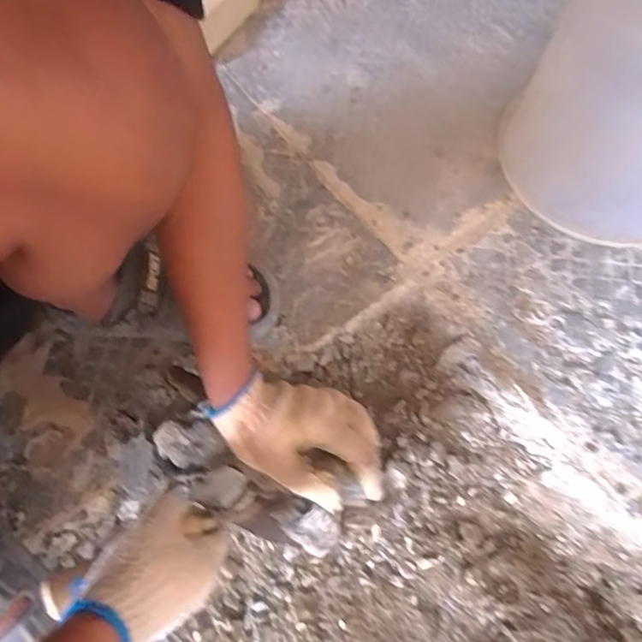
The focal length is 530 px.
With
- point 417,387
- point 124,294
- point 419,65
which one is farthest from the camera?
point 419,65

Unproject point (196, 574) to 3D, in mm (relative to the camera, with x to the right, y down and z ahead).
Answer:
(-95, 193, 402)

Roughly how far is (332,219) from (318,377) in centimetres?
20.1

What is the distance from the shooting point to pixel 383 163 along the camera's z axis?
690mm

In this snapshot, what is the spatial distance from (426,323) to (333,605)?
31.1cm

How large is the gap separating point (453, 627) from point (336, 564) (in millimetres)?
131

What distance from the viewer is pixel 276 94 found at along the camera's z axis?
2.429 ft

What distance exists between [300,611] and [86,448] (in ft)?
0.904

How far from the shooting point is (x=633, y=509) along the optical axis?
504 millimetres

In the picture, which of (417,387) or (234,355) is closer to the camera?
(234,355)

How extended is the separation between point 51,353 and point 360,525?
1.290 ft

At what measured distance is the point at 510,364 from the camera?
0.568m

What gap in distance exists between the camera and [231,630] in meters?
0.518

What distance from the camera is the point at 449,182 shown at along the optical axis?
2.180 ft

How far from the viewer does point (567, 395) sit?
554 millimetres

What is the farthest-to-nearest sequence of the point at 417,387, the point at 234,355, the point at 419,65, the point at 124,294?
the point at 419,65
the point at 417,387
the point at 124,294
the point at 234,355

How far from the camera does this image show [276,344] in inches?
23.35

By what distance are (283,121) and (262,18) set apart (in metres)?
0.211

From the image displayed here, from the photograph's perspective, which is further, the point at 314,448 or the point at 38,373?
the point at 38,373

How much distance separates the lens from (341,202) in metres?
0.661

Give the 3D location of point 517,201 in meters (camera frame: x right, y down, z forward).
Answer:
(0.240, -0.146, 0.645)

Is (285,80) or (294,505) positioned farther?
(285,80)

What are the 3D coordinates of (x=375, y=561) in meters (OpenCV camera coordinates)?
(0.055, 0.241, 0.530)
